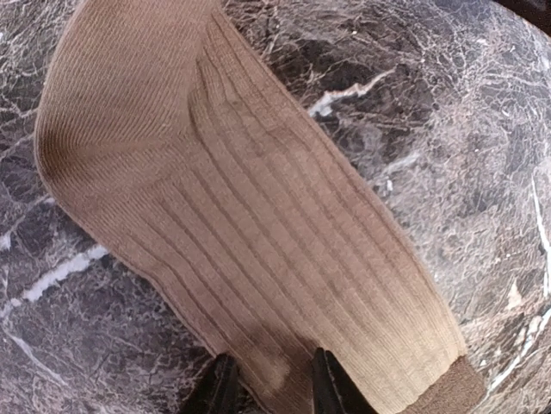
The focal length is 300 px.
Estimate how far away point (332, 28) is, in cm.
10.2
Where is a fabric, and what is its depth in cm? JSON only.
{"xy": [176, 150], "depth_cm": 9.0}
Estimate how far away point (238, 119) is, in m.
0.094
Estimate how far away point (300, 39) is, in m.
0.100
